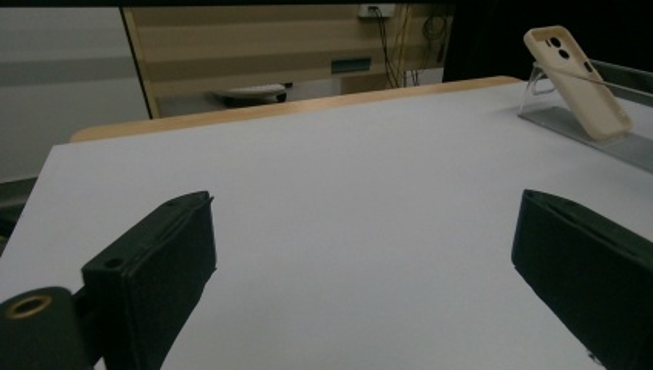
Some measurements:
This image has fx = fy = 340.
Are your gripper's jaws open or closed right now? Your gripper's jaws are open, with a wide gap between them.
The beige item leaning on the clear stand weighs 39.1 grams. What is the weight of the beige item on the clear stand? The beige item on the clear stand weighs 39.1 grams.
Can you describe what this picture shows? Your two dark gripper jaws are spread over a mostly bare white tabletop, with a beige phone case leaning on a clear stand at the right and some cables hanging in the background.
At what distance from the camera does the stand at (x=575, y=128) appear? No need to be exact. 43 cm
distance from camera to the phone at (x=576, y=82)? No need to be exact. 42 cm
